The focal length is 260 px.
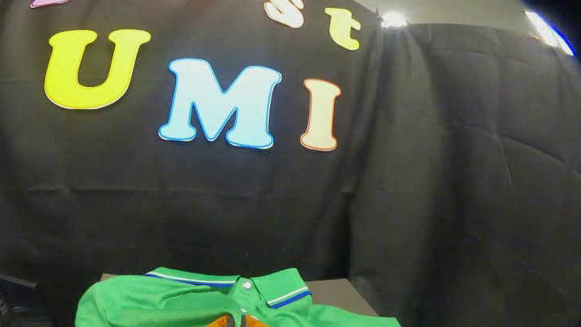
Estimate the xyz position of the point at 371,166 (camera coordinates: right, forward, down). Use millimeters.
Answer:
(323, 1000, 4)

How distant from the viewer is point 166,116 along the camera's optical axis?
0.711 meters

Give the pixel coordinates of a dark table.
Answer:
[343, 294]

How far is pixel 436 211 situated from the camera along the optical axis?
828mm

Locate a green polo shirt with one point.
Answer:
(142, 317)

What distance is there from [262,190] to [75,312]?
34.77 inches

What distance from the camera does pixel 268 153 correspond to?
0.863m

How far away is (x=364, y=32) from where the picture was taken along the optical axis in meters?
1.039

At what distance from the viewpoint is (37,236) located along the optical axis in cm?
48.1

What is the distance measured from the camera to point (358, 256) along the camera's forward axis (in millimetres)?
921

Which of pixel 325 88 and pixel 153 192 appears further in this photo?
pixel 325 88

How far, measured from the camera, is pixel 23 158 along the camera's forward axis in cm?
45.8

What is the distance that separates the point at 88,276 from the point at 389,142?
4.072 feet

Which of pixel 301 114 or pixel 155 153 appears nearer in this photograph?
pixel 155 153

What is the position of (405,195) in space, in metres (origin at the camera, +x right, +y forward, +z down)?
(0.436, 0.902, 0.118)

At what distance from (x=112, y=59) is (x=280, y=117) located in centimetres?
59.2

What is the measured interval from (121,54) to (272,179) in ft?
2.276

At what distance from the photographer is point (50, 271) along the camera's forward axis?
0.495m
